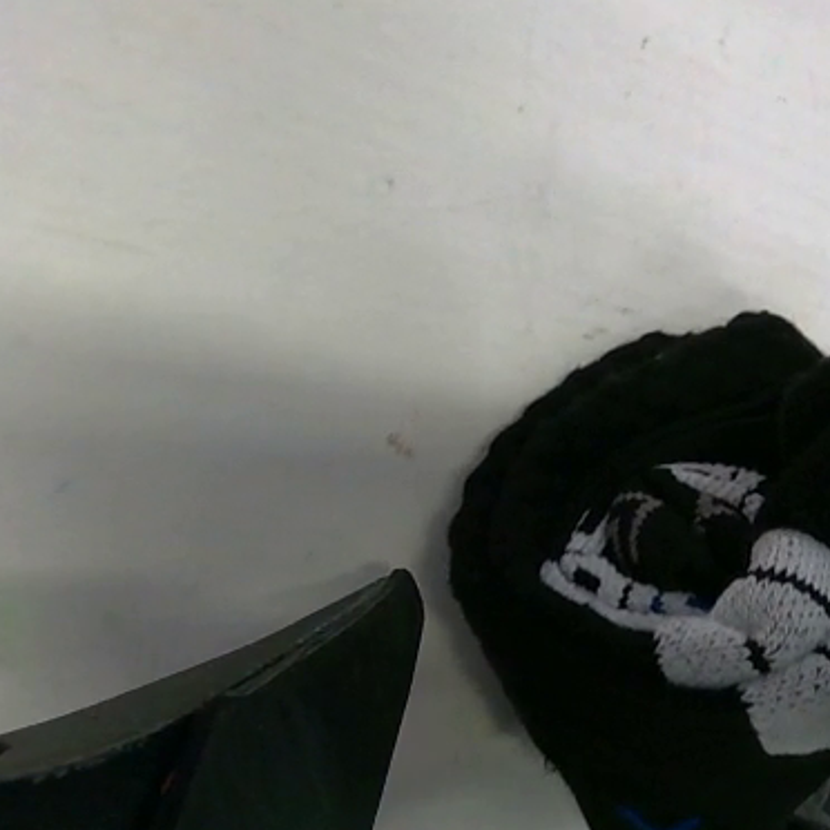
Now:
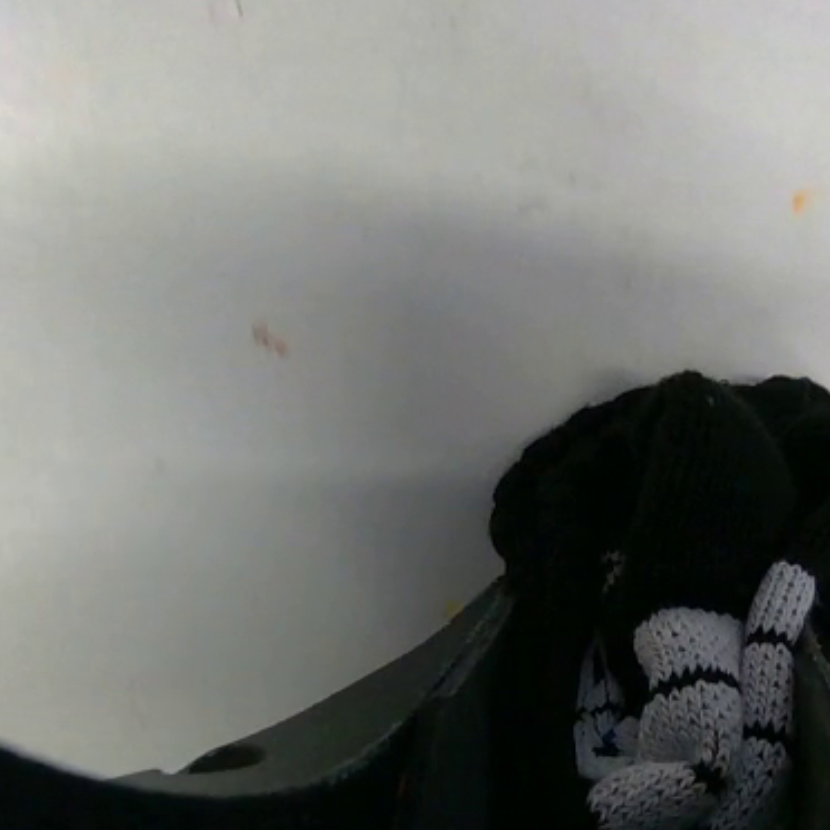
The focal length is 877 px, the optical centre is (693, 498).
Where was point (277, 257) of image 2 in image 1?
[408, 377]
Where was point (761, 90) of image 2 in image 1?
[757, 240]
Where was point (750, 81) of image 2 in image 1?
[749, 233]
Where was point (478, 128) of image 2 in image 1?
[556, 272]
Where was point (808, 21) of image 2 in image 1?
[788, 187]
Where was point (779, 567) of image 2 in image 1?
moved
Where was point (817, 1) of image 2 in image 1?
[794, 172]
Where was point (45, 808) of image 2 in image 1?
on the gripper
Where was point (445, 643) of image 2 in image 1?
on the gripper
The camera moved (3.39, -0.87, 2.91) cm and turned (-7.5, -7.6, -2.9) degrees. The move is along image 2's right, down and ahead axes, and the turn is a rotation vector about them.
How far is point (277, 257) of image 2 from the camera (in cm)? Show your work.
Match in image 1: (408, 377)
Lens distortion: small
Without the rotation = (408, 377) rotated by (7.5, 7.6, 2.9) degrees = (535, 252)
Disparity in x = 535 − 277 = 258 px
Pixels from centre = 535 − 693 = -158 px
Depth = (focal length × move right − pixels from centre × move ahead) / disparity = (877 × 3.39 − (-158) × 2.91) / 258 = (2973.03 − (-459.78)) / 258 = 3432.81 / 258 = 13.3 cm
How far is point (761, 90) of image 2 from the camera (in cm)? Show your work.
Match in image 1: (757, 240)
Lens distortion: small
Without the rotation = (757, 240) rotated by (7.5, 7.6, 2.9) degrees = (899, 110)
Disparity in x = 899 − 761 = 138 px
Pixels from centre = 899 − 693 = 206 px
Depth = (focal length × move right − pixels from centre × move ahead) / disparity = (877 × 3.39 − 206 × 2.91) / 138 = (2973.03 − 599.46) / 138 = 2373.57 / 138 = 17.2 cm
